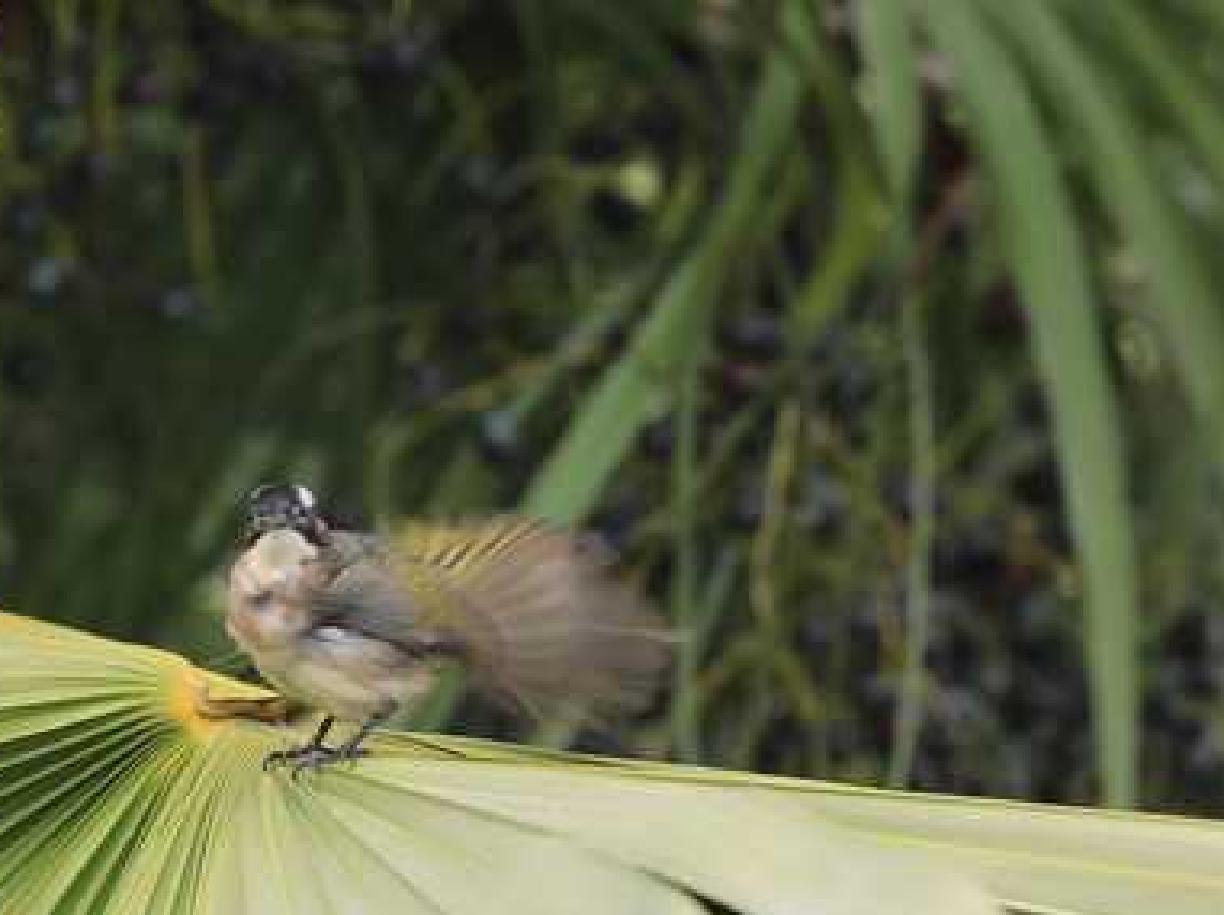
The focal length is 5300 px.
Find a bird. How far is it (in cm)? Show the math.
Pixel: (435, 618)
Edge pixels: (226, 598), (669, 640)
Span in the image = √((669 - 226)² + (640 - 598)²) = 445 px
Actual span ≈ 13.5 cm
Distance = focal length × actual span / span in the image = 5300 × 13.5 / 445 = 160.8 cm
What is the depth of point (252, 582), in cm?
162.0
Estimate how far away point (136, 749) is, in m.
1.50
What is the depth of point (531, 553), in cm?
158.6
